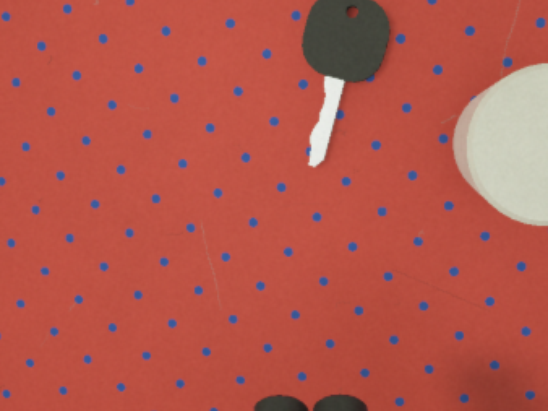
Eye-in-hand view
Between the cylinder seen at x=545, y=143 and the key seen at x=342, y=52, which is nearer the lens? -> cylinder
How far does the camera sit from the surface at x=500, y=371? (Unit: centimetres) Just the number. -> 21.5
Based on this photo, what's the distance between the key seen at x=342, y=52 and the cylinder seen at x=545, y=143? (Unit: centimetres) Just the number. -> 8.4
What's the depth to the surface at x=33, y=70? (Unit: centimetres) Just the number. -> 23.9
